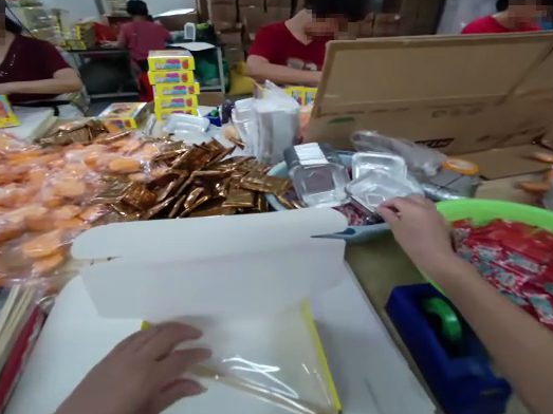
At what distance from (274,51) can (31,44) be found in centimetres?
90.2

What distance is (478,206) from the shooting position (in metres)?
0.588

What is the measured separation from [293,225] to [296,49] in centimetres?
115.3

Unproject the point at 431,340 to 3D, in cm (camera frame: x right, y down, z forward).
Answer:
(17.5, 19.3, 43.7)

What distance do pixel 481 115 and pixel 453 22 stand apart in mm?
8929

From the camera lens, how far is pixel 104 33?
2.954 m

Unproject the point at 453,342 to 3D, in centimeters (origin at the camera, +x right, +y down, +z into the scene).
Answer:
(19.1, 18.8, 41.8)

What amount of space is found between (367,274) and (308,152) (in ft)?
0.937

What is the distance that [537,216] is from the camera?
0.574 meters

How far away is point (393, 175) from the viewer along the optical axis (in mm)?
633

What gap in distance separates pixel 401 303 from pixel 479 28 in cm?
173.7

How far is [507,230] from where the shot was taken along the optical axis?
1.896ft

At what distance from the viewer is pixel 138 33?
7.624 feet

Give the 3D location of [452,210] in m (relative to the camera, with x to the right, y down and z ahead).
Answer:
(0.299, 0.003, 0.591)

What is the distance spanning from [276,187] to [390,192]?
220 millimetres

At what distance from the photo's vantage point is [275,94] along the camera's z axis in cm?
68.6

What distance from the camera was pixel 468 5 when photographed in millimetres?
5602

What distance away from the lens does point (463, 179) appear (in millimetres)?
664
